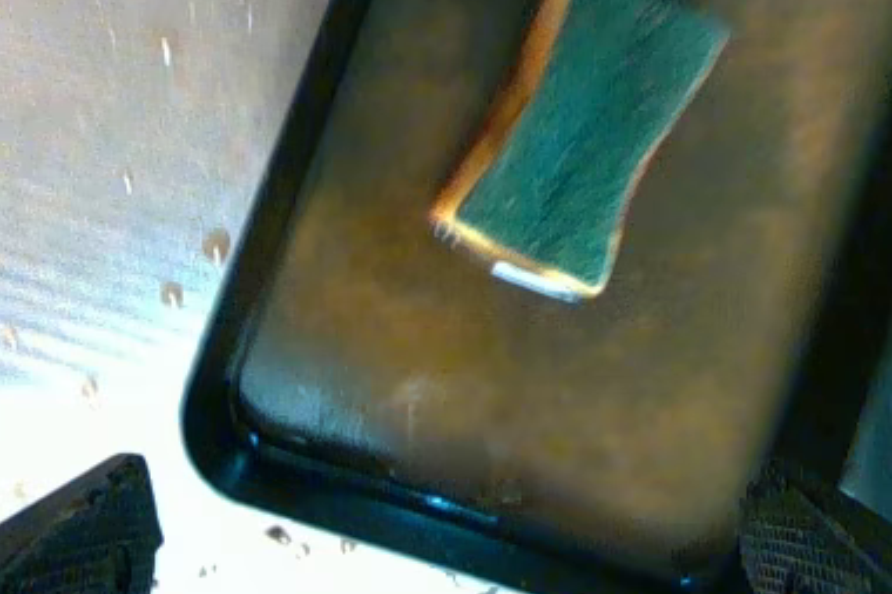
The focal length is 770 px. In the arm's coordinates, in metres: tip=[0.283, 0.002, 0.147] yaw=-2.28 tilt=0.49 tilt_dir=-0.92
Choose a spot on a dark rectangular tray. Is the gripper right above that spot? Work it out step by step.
Dark rectangular tray: pixel (548, 545)
Spot straight below the gripper: (397, 342)
Error right in the picture ≈ 0.051 m
Error up in the picture ≈ -0.067 m
Picture right, in the arm's axes = (cos(yaw), sin(yaw)) = (cos(-2.28), sin(-2.28)) = (-0.651, -0.759)
Picture up, in the arm's axes = (-sin(yaw), cos(yaw)) = (0.759, -0.651)
Move = error right · picture right + error up · picture up = 0.051 · (-0.651, -0.759) + (-0.067) · (0.759, -0.651) = (-0.084, 0.005) m
Goal = tip + move = (0.283, 0.002) + (-0.084, 0.005) = (0.199, 0.007) m
Length of the move = √((-0.084)² + 0.005²) = 0.084 m
Lined up (within 0.02 m)? 0.084 ≥ 0.02, so no
